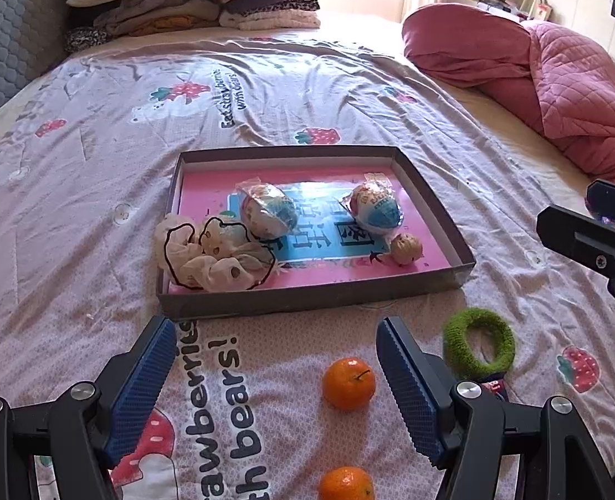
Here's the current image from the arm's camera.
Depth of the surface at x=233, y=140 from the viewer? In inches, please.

19.0 inches from the camera.

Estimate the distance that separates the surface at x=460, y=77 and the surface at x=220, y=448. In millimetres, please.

Straight line: 961 millimetres.

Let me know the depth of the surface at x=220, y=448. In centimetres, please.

Roughly 20.6 centimetres.

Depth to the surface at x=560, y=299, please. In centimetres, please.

Maybe 33.1 centimetres.

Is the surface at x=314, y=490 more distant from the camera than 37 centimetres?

no

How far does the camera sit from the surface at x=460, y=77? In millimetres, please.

Close to 780 millimetres.

